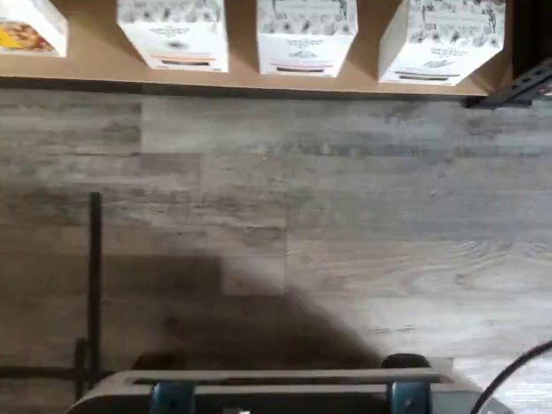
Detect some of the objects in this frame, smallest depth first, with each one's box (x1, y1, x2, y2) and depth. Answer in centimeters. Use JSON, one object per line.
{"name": "white food box", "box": [379, 0, 506, 85], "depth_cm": 63.5}
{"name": "white food box", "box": [257, 0, 358, 78], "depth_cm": 64.0}
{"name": "white food box", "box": [117, 0, 229, 72], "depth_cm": 66.5}
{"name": "white food box", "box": [0, 0, 68, 57], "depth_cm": 69.1}

